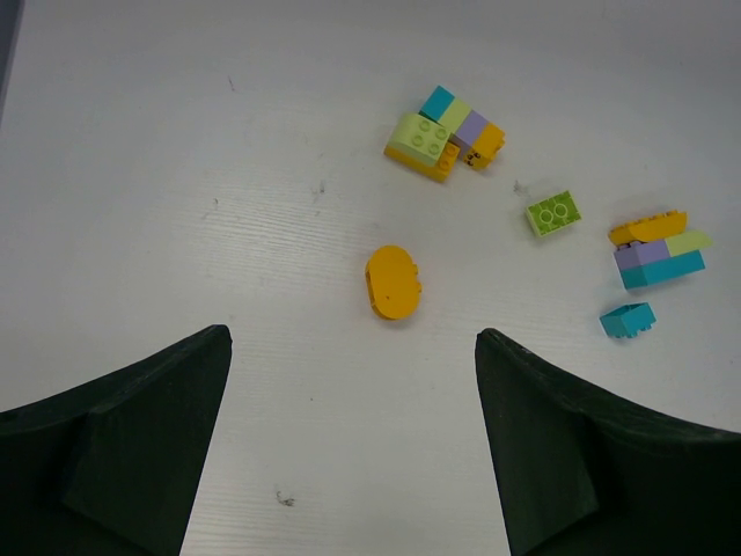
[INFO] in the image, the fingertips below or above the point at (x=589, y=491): above
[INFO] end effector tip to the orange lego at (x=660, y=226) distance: 0.395 m
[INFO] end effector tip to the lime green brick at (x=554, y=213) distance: 0.337 m
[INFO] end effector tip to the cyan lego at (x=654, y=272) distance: 0.378 m
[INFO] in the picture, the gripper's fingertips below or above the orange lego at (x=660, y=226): below
